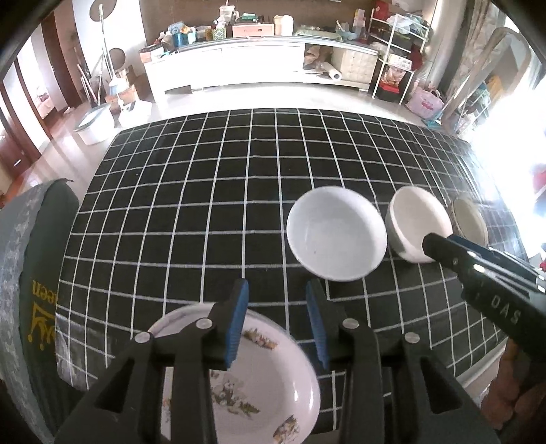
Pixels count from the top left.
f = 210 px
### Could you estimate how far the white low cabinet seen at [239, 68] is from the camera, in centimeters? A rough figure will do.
114 centimeters

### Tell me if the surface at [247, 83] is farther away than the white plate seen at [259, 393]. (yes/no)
yes

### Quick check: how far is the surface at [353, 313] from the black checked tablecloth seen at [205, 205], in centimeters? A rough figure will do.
25 centimeters

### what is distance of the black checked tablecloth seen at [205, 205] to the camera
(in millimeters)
289 millimeters

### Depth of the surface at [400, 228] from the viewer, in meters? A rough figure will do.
0.26 meters

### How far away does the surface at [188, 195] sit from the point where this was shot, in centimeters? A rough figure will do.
30 centimeters

